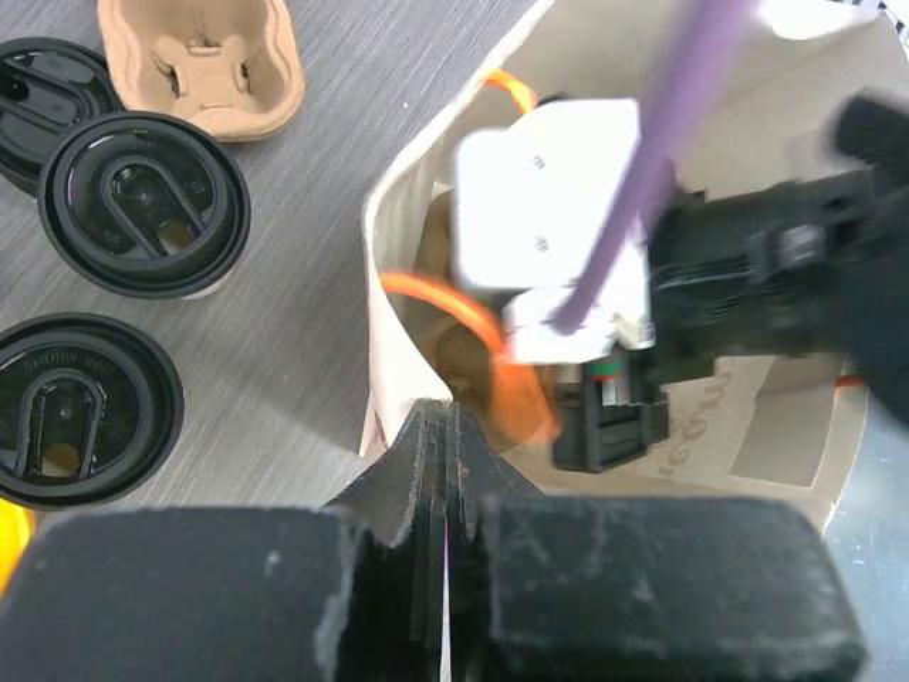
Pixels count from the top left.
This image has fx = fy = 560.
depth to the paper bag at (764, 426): 19.5 cm.
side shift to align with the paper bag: Right 11.3 cm.
